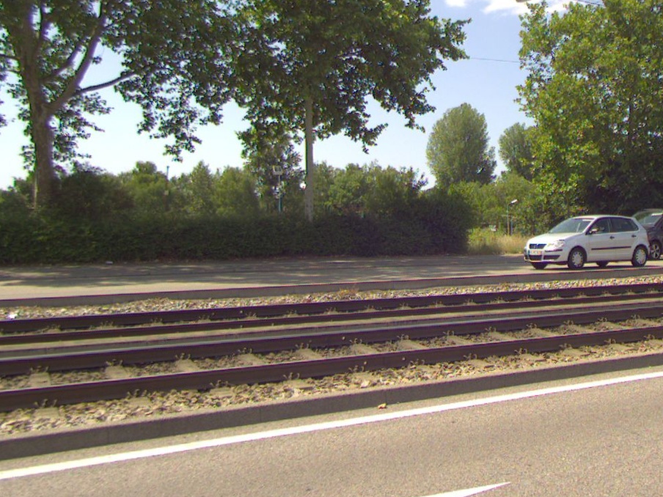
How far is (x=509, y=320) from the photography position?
9690 mm

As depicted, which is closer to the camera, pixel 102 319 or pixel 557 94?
pixel 102 319

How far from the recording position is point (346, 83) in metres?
30.6

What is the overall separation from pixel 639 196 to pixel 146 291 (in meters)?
29.5

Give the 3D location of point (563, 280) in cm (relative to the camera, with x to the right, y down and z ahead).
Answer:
(500, 67, 1509)

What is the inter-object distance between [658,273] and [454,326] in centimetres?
933

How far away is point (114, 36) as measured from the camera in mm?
25077

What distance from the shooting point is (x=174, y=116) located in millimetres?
26757

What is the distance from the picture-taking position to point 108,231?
2391cm

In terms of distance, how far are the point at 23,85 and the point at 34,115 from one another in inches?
37.4

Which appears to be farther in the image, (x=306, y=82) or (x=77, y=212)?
(x=306, y=82)

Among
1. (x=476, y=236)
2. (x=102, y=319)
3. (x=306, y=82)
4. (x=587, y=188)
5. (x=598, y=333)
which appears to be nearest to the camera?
(x=598, y=333)

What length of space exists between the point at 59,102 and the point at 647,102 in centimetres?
2496

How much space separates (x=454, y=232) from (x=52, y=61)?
16.0 metres

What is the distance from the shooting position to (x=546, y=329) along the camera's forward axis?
9.40 meters

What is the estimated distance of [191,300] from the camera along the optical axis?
1208 cm

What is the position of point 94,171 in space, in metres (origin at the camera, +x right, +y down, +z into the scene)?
(-7.83, -2.54, 25.45)

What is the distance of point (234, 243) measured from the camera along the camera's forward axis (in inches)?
1009

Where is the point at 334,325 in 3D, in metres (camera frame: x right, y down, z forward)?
(0.07, 0.93, 9.35)

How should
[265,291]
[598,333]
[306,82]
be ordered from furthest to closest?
1. [306,82]
2. [265,291]
3. [598,333]

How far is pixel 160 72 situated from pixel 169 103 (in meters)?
1.67

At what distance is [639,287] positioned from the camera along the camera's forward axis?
12.8 m

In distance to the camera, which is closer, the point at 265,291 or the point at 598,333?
the point at 598,333
